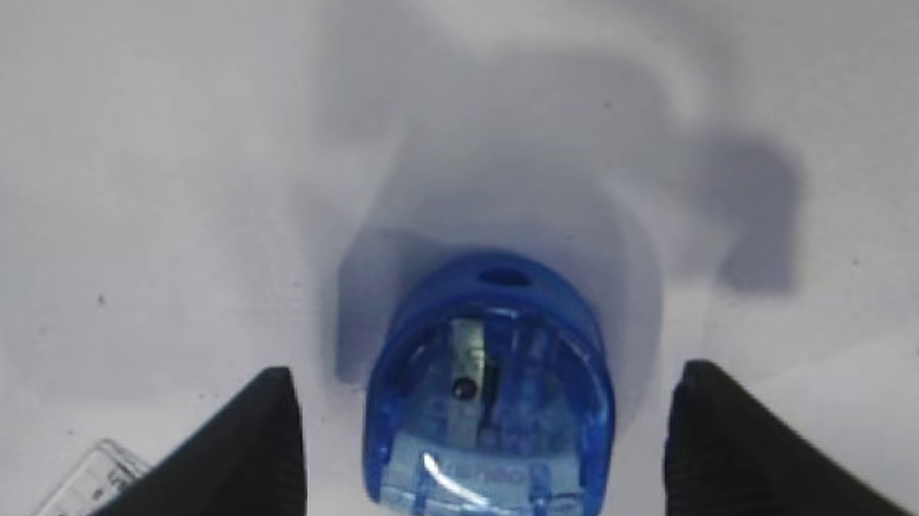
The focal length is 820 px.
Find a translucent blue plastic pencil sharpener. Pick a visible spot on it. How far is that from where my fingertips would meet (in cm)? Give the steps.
Where the fingertips would meet: pixel (479, 386), depth: about 12.1 cm
Translucent blue plastic pencil sharpener: pixel (488, 413), depth: about 12.0 cm
Forward = object depth - fingertip depth = 12.0 - 12.1 = -0.1 cm
Right of the fingertips: about 0.1 cm
Down from the fingertips: about 0.3 cm
Distance = sqrt(forward^2 + right^2 + down^2) = sqrt((-0.1)^2 + 0.1^2 + 0.3^2) = 0.3 cm
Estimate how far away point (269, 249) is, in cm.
13.0
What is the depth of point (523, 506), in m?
0.121
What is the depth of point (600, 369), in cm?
11.8
